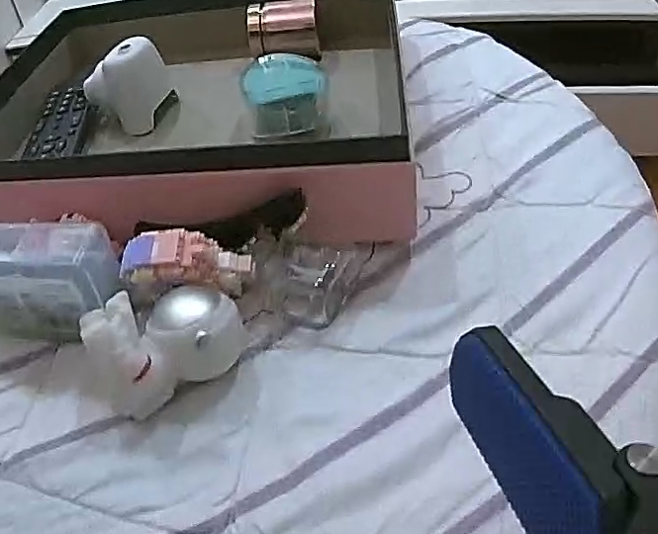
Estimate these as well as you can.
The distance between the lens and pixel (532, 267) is 11.8 inches.
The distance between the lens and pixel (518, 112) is 15.1 inches.
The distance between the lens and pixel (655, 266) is 11.5 inches.
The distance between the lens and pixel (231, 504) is 9.2 inches.
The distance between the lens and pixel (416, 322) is 11.3 inches.
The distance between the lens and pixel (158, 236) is 10.9 inches.
